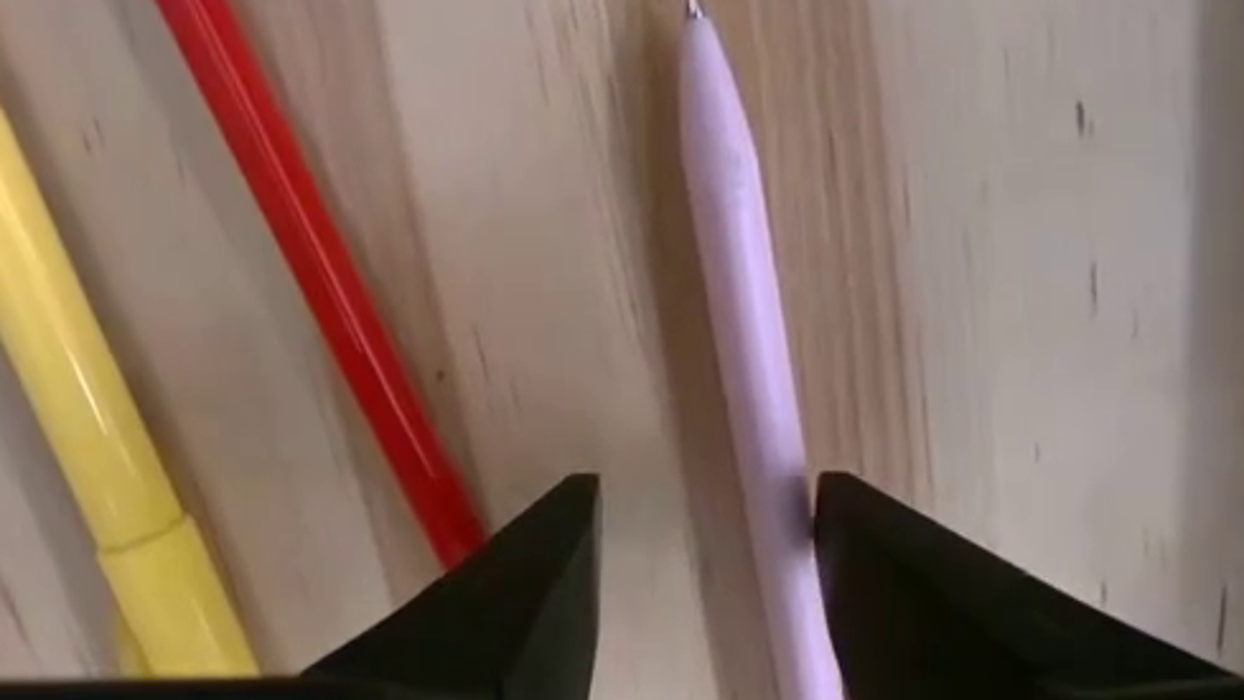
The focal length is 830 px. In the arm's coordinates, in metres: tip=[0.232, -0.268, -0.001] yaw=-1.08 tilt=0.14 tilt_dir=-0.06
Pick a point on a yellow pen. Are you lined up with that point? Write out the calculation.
Yellow pen: at (13, 288)
Going straight down, the gripper lands at: (711, 483)
Offset right in the picture ≈ -0.084 m
Offset up in the picture ≈ 0.030 m
Picture right, in the arm's axes = (cos(yaw), sin(yaw)) = (cos(-1.08), sin(-1.08)) = (0.471, -0.882)
Picture up, in the arm's axes = (-sin(yaw), cos(yaw)) = (0.882, 0.471)
Move = offset right * picture right + offset up * picture up = -0.084 * (0.471, -0.882) + 0.030 * (0.882, 0.471) = (-0.013, 0.088) m
Goal = tip + move = (0.232, -0.268) + (-0.013, 0.088) = (0.219, -0.180) m
Distance to move = sqrt((-0.013)^2 + 0.088^2) = 0.089 m
Lined up (within 0.02 m)? 0.089 >= 0.02, so no
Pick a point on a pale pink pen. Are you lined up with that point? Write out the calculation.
Pale pink pen: at (749, 339)
Going straight down, the gripper lands at: (711, 483)
Offset right in the picture ≈ 0.004 m
Offset up in the picture ≈ 0.022 m
Picture right, in the arm's axes = (cos(yaw), sin(yaw)) = (cos(-1.08), sin(-1.08)) = (0.471, -0.882)
Picture up, in the arm's axes = (-sin(yaw), cos(yaw)) = (0.882, 0.471)
Move = offset right * picture right + offset up * picture up = 0.004 * (0.471, -0.882) + 0.022 * (0.882, 0.471) = (0.021, 0.007) m
Goal = tip + move = (0.232, -0.268) + (0.021, 0.007) = (0.253, -0.261) m
Distance to move = sqrt(0.021^2 + 0.007^2) = 0.022 m
Lined up (within 0.02 m)? 0.022 >= 0.02, so no
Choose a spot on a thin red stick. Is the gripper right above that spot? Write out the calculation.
Thin red stick: at (311, 235)
Going straight down, the gripper lands at: (711, 483)
Offset right in the picture ≈ -0.051 m
Offset up in the picture ≈ 0.035 m
Picture right, in the arm's axes = (cos(yaw), sin(yaw)) = (cos(-1.08), sin(-1.08)) = (0.471, -0.882)
Picture up, in the arm's axes = (-sin(yaw), cos(yaw)) = (0.882, 0.471)
Move = offset right * picture right + offset up * picture up = -0.051 * (0.471, -0.882) + 0.035 * (0.882, 0.471) = (0.007, 0.061) m
Goal = tip + move = (0.232, -0.268) + (0.007, 0.061) = (0.239, -0.207) m
Distance to move = sqrt(0.007^2 + 0.061^2) = 0.061 m
Lined up (within 0.02 m)? 0.061 >= 0.02, so no
